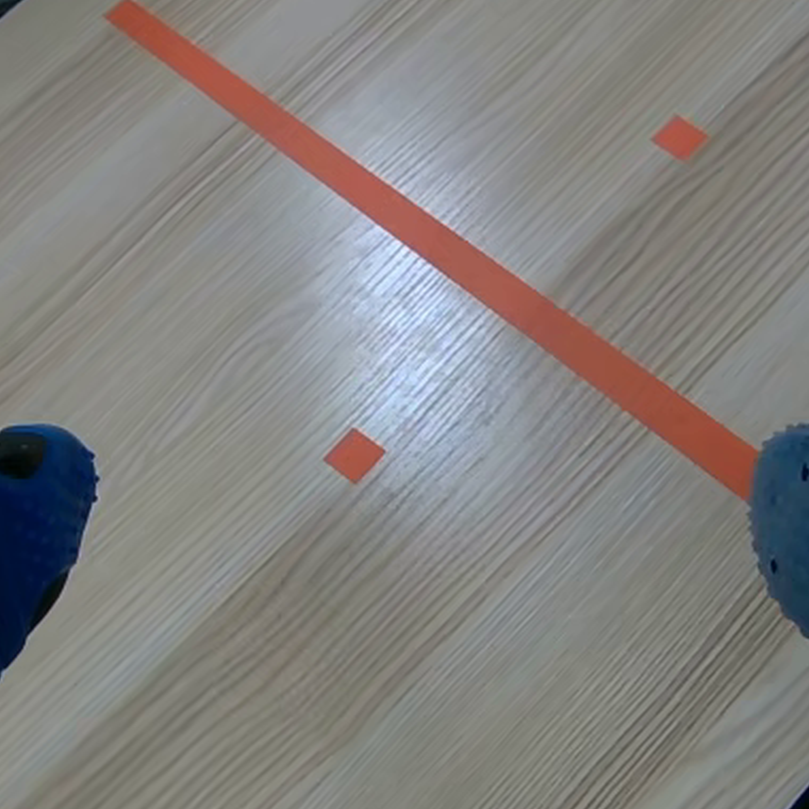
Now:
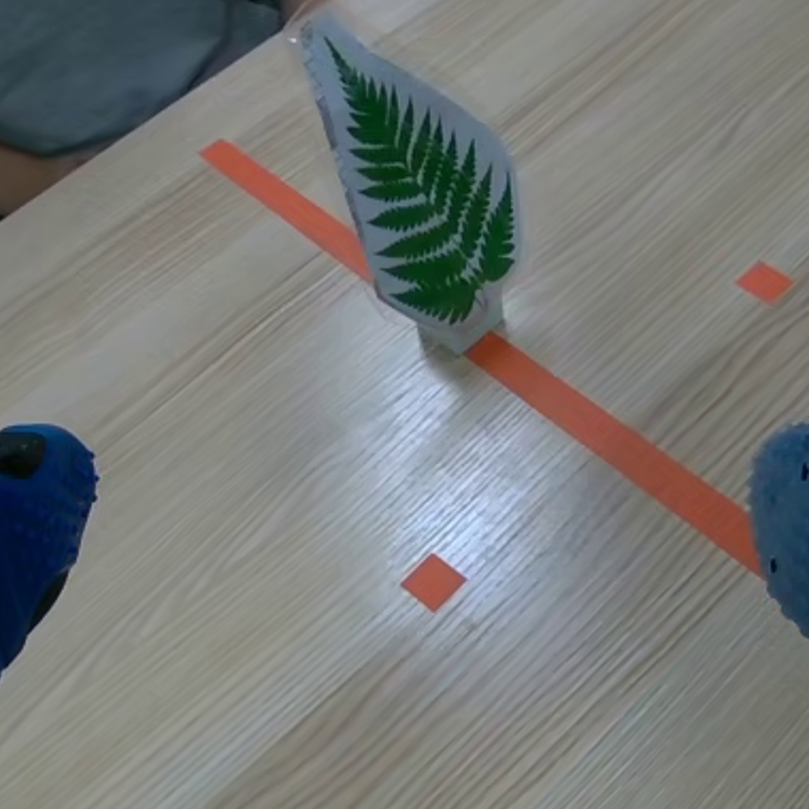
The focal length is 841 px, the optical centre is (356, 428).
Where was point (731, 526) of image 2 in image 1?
[636, 389]
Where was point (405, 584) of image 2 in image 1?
[328, 458]
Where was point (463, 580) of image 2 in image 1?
[382, 452]
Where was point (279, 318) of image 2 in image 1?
[197, 195]
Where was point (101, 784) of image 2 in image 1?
[55, 658]
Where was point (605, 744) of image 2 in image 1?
[513, 597]
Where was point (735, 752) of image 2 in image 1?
[629, 598]
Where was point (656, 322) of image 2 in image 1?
[572, 184]
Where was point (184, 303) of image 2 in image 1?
[100, 183]
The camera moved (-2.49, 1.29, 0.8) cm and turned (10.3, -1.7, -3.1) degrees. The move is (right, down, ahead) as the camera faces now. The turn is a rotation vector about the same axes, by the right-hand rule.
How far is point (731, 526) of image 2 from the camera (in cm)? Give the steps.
Match in image 1: (636, 389)
Lens distortion: small
Without the rotation = (636, 389) rotated by (-10.3, 1.7, 3.1) degrees = (664, 558)
Parallax in x = 664 - 731 = -67 px
Pixels from centre = 664 - 356 = 308 px
Depth = (focal length × move right - pixels from centre × move ahead) / parallax = (841 × (-2.49) - 308 × 0.8) / (-67) = (-2094.09 - 246.4) / (-67) = -2340.49 / (-67) = 34.9 cm
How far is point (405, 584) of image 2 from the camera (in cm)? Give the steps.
Match in image 1: (328, 458)
Lens distortion: small
Without the rotation = (328, 458) rotated by (-10.3, 1.7, 3.1) degrees = (347, 611)
Parallax in x = 347 - 405 = -58 px
Pixels from centre = 347 - 356 = -9 px
Depth = (focal length × move right - pixels from centre × move ahead) / parallax = (841 × (-2.49) - (-9) × 0.8) / (-58) = (-2094.09 - (-7.2)) / (-58) = -2086.89 / (-58) = 36.0 cm
